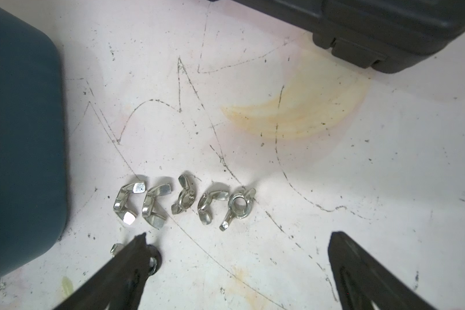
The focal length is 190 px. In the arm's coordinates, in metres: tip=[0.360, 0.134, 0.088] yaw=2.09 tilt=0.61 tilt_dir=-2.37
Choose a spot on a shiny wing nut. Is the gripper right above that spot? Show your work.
Shiny wing nut: at (216, 195)
Going straight down, the gripper lands at: (252, 209)
Gap right in the picture ~ -0.030 m
Gap up in the picture ~ 0.009 m
Picture right, in the arm's axes = (cos(yaw), sin(yaw)) = (cos(2.09), sin(2.09)) = (-0.496, 0.868)
Picture up, in the arm's axes = (-sin(yaw), cos(yaw)) = (-0.868, -0.496)
Move = gap right * picture right + gap up * picture up = -0.030 * (-0.496, 0.868) + 0.009 * (-0.868, -0.496) = (0.007, -0.031) m
New position = tip + move = (0.360, 0.134) + (0.007, -0.031) = (0.367, 0.103) m
Distance to move = sqrt(0.007**2 + (-0.031)**2) = 0.032 m
Lined up (within 0.02 m)? 0.032 >= 0.02, so no
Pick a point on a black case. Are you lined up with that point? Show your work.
Black case: at (387, 13)
Going straight down, the gripper lands at: (252, 209)
Gap right in the picture ~ 0.077 m
Gap up in the picture ~ 0.109 m
Picture right, in the arm's axes = (cos(yaw), sin(yaw)) = (cos(2.09), sin(2.09)) = (-0.496, 0.868)
Picture up, in the arm's axes = (-sin(yaw), cos(yaw)) = (-0.868, -0.496)
Move = gap right * picture right + gap up * picture up = 0.077 * (-0.496, 0.868) + 0.109 * (-0.868, -0.496) = (-0.133, 0.013) m
New position = tip + move = (0.360, 0.134) + (-0.133, 0.013) = (0.227, 0.147) m
Distance to move = sqrt((-0.133)**2 + 0.013**2) = 0.134 m
Lined up (within 0.02 m)? 0.134 >= 0.02, so no
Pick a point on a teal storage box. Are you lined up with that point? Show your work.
Teal storage box: at (14, 154)
Going straight down, the gripper lands at: (252, 209)
Gap right in the picture ~ -0.185 m
Gap up in the picture ~ 0.039 m
Picture right, in the arm's axes = (cos(yaw), sin(yaw)) = (cos(2.09), sin(2.09)) = (-0.496, 0.868)
Picture up, in the arm's axes = (-sin(yaw), cos(yaw)) = (-0.868, -0.496)
Move = gap right * picture right + gap up * picture up = -0.185 * (-0.496, 0.868) + 0.039 * (-0.868, -0.496) = (0.058, -0.180) m
New position = tip + move = (0.360, 0.134) + (0.058, -0.180) = (0.418, -0.046) m
Distance to move = sqrt(0.058**2 + (-0.180)**2) = 0.189 m
Lined up (within 0.02 m)? 0.189 >= 0.02, so no
